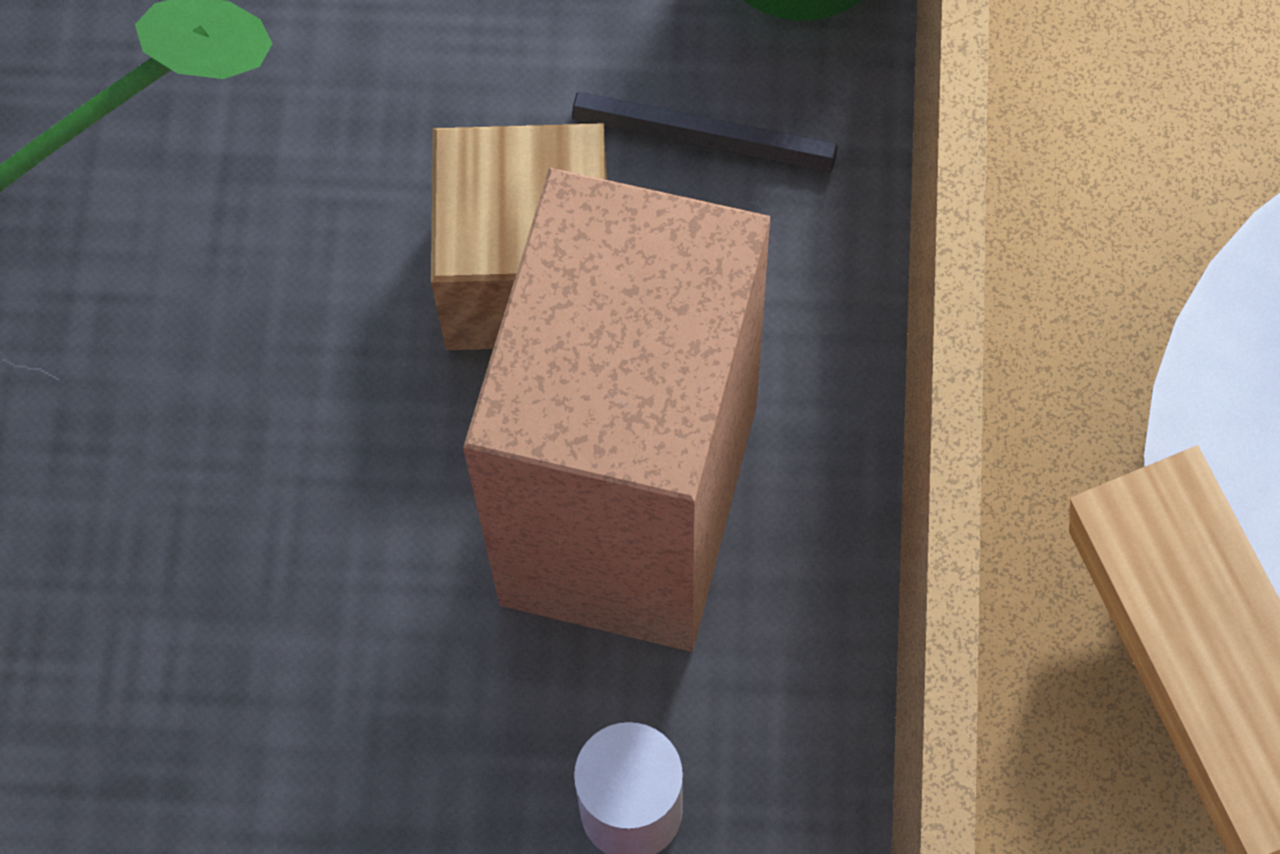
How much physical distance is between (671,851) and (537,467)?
0.373 ft

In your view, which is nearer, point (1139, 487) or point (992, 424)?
point (1139, 487)

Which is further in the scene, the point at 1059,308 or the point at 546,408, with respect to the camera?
the point at 1059,308

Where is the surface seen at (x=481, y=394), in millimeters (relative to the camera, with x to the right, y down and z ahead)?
(-31, -6, 467)

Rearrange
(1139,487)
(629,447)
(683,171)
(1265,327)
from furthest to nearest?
(683,171)
(1265,327)
(1139,487)
(629,447)

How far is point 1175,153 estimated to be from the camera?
0.592 m

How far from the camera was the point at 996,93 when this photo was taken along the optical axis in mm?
600

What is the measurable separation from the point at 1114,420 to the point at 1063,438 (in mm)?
13

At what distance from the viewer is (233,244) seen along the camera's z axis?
1.938 feet

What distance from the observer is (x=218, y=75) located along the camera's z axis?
0.415 meters

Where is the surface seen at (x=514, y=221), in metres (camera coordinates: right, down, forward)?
(-0.029, -0.047, 0.547)

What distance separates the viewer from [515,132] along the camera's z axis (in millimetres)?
556

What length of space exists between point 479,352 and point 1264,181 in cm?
19.6

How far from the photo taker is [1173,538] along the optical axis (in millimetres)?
506

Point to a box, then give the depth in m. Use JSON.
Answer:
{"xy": [619, 406], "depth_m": 0.465}

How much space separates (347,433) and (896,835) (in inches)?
6.32

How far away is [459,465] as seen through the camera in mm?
568

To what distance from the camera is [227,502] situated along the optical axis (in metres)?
0.565
